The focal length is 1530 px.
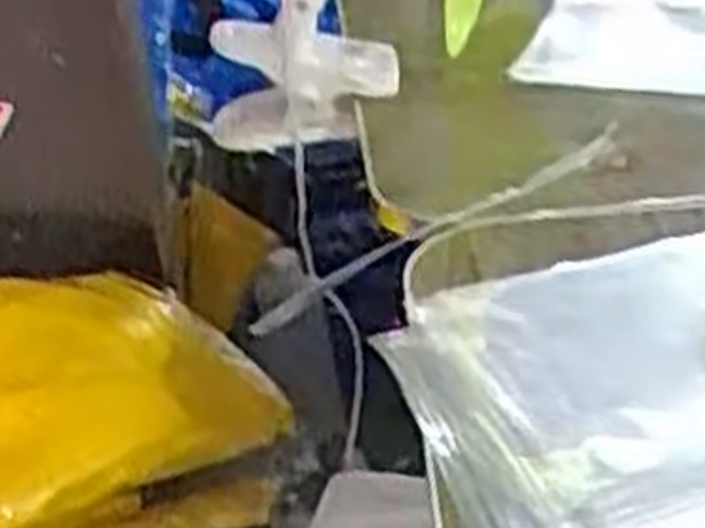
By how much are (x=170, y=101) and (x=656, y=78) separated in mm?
426

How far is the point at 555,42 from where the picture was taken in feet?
3.464

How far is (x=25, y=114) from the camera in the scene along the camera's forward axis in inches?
43.63

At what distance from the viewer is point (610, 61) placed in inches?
41.30

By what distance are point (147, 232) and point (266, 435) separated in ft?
0.640

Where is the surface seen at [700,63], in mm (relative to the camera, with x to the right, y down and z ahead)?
(245, -141, 1063)

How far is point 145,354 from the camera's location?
3.380 ft

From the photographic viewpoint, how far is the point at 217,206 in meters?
1.312

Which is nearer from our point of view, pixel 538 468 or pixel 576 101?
pixel 538 468

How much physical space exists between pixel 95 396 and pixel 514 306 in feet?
1.063

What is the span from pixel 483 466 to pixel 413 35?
51.7 cm

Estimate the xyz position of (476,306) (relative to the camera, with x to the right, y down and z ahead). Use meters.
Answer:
(0.062, 0.021, 0.761)

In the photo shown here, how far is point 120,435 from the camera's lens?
38.49 inches

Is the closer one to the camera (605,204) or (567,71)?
(605,204)

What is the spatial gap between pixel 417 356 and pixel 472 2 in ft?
0.970

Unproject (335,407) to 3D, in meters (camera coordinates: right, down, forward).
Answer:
(-0.014, 0.120, 1.276)

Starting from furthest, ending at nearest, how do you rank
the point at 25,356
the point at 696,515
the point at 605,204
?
the point at 25,356
the point at 605,204
the point at 696,515

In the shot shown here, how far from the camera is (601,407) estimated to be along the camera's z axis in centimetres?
71.9

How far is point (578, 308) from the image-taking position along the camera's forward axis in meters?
0.787

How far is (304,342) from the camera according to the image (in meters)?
1.240

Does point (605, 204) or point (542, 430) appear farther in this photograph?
point (605, 204)

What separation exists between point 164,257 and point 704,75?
42.2cm

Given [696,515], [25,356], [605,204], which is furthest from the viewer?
[25,356]
